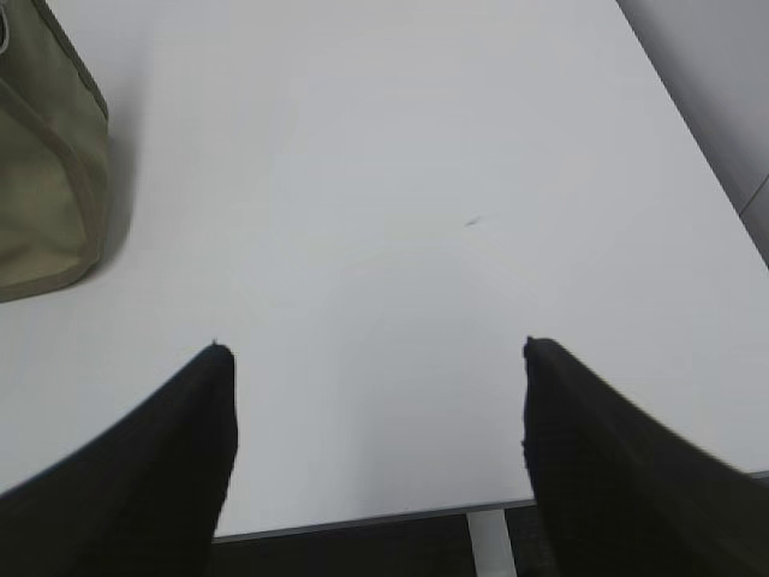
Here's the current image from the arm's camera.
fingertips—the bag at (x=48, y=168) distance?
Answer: 12.4 inches
